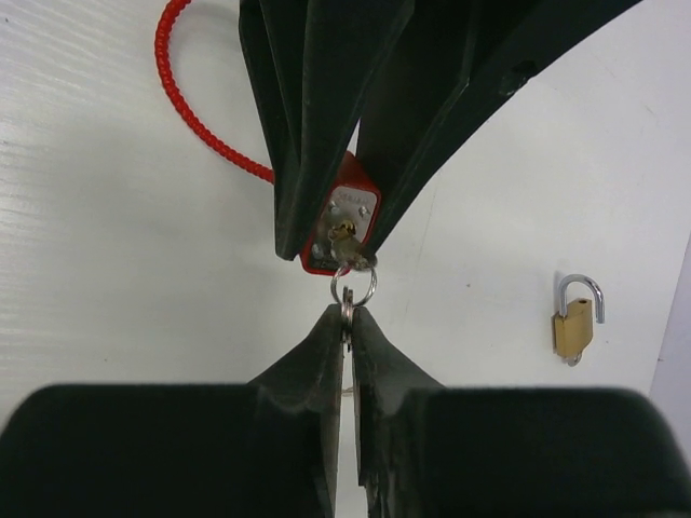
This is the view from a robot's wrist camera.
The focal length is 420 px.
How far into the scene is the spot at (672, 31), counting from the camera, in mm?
The z-distance from the camera to the spot at (672, 31) is 426 mm.

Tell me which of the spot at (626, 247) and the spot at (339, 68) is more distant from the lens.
Ranking the spot at (626, 247) and the spot at (339, 68) by depth, the farther comes out as the spot at (626, 247).

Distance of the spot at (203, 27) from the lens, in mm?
The z-distance from the camera to the spot at (203, 27) is 186 mm.

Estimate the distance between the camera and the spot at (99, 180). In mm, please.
The distance between the lens and the spot at (99, 180) is 174 mm.

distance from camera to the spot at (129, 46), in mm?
The distance between the lens and the spot at (129, 46) is 172 mm.

